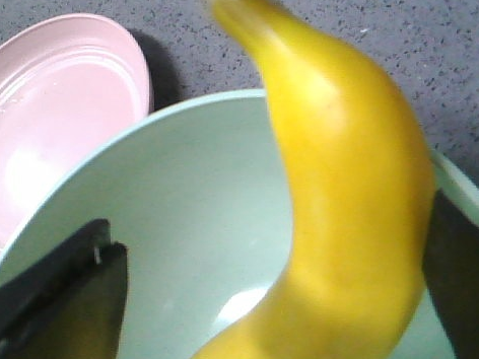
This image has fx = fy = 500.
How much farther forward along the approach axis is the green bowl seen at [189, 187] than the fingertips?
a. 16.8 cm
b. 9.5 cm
b. 9.5 cm
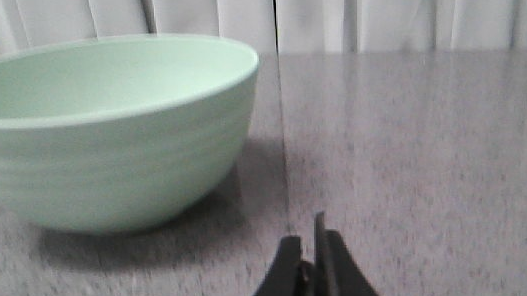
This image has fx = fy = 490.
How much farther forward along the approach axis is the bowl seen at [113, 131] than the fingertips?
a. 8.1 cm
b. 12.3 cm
b. 12.3 cm
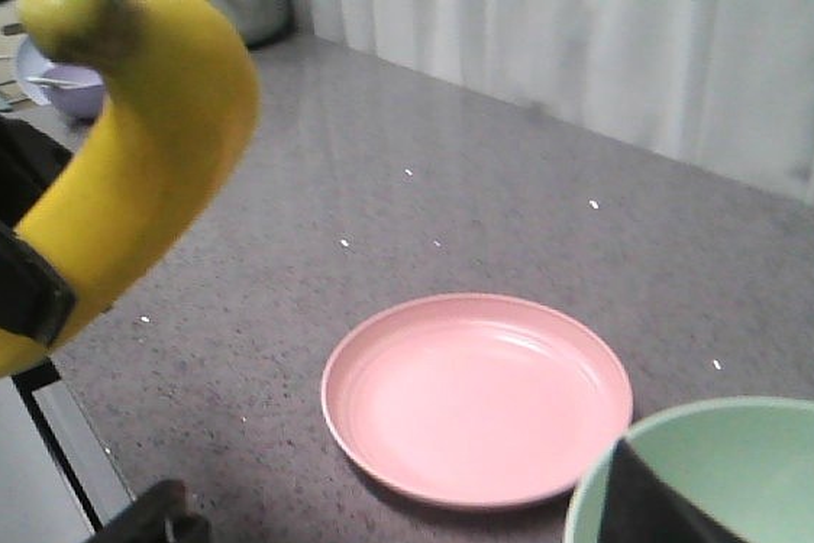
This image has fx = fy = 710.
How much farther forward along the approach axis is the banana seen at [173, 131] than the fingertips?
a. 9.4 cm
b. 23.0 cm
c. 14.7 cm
a. 9.4 cm
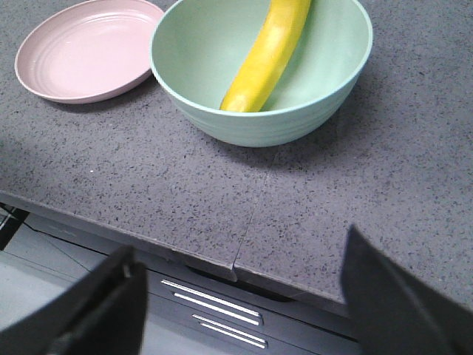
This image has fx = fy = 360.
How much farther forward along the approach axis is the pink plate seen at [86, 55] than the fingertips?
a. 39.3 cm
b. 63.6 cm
a. 39.3 cm
